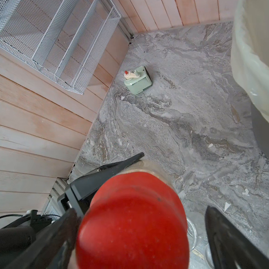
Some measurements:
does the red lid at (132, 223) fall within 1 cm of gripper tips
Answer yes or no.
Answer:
No
